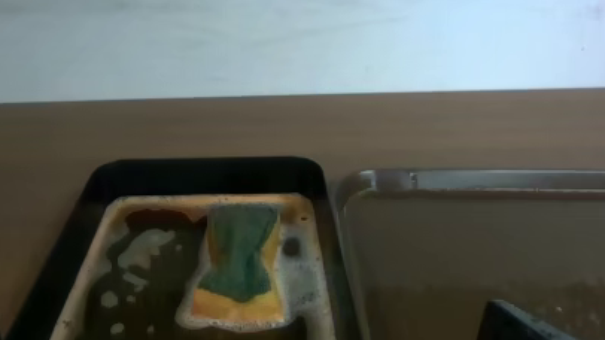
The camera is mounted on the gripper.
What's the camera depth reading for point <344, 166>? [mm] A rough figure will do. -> Around 473 mm
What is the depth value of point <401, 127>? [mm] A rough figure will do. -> Around 547 mm
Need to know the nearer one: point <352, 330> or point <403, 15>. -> Point <352, 330>
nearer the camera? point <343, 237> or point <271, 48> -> Point <343, 237>
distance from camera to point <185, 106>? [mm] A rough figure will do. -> Around 584 mm
